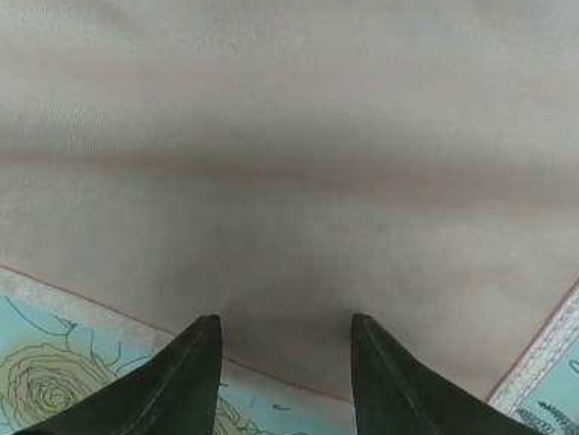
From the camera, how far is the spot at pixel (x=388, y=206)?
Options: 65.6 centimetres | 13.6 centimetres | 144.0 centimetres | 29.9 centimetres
13.6 centimetres

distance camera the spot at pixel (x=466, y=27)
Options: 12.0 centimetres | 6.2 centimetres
12.0 centimetres

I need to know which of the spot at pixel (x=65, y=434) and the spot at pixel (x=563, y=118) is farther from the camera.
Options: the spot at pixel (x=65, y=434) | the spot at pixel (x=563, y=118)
the spot at pixel (x=563, y=118)

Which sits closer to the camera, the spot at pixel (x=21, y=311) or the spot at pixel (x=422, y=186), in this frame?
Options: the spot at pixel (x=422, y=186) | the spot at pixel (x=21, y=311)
the spot at pixel (x=422, y=186)

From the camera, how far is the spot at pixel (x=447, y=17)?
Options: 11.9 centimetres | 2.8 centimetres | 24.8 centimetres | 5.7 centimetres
11.9 centimetres

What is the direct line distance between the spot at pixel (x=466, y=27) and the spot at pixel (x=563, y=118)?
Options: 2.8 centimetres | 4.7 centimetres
2.8 centimetres

